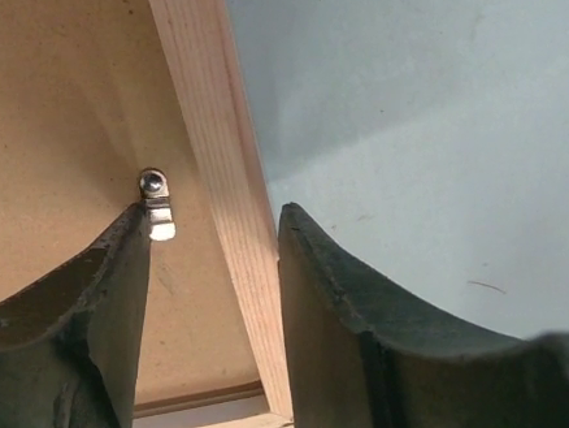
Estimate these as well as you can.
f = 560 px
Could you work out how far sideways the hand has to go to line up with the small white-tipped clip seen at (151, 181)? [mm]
left: 17 mm
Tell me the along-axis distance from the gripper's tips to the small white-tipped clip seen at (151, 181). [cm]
0.8 cm
